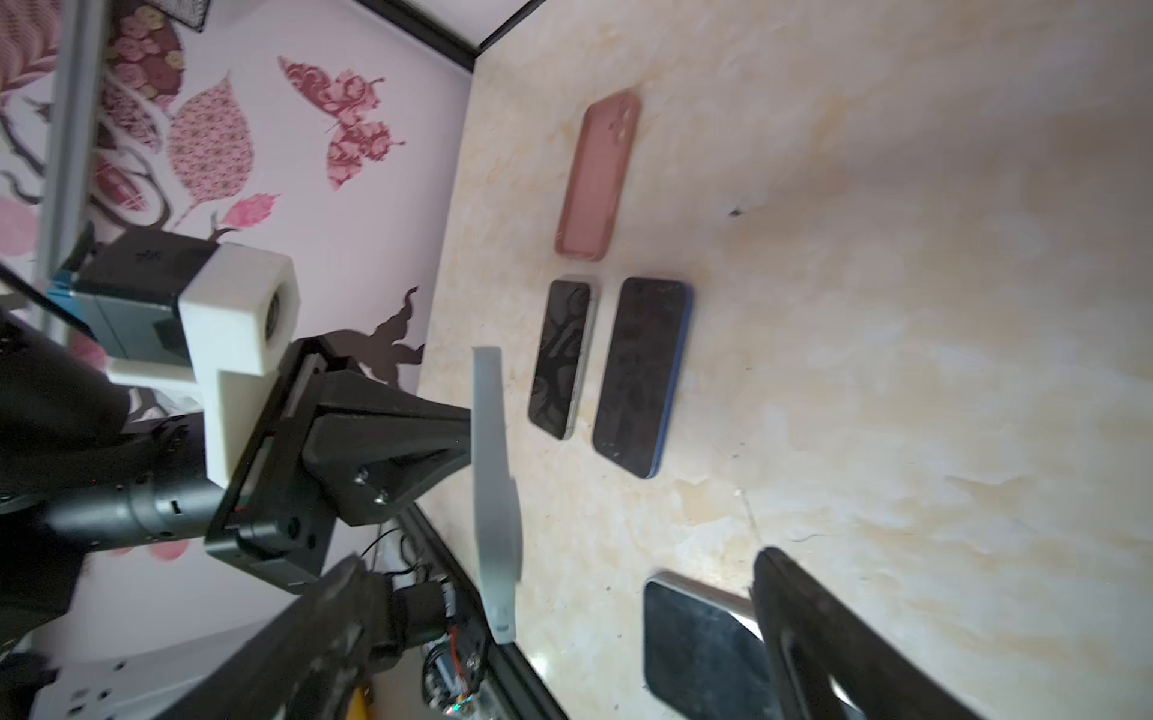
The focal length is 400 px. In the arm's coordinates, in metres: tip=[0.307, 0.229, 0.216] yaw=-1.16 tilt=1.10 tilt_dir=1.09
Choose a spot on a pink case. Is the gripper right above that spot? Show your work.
Pink case: at (596, 174)
Where the gripper would land: (846, 515)
Offset right in the picture ~ -0.158 m
Offset up in the picture ~ 0.290 m
Picture right, in the arm's axes = (cos(yaw), sin(yaw)) = (cos(-1.16), sin(-1.16)) = (0.399, -0.917)
Picture up, in the arm's axes = (-sin(yaw), cos(yaw)) = (0.917, 0.399)
Move = offset right * picture right + offset up * picture up = -0.158 * (0.399, -0.917) + 0.290 * (0.917, 0.399) = (0.203, 0.261) m
New position = tip + move = (0.307, 0.229) + (0.203, 0.261) = (0.510, 0.490) m
Length of the move = sqrt(0.203**2 + 0.261**2) = 0.331 m
Lined up (within 0.02 m)? 0.331 >= 0.02, so no
